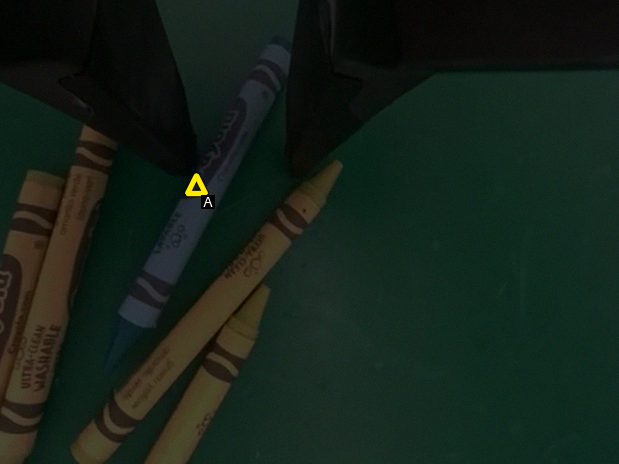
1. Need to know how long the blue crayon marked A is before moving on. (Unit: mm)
92 millimeters
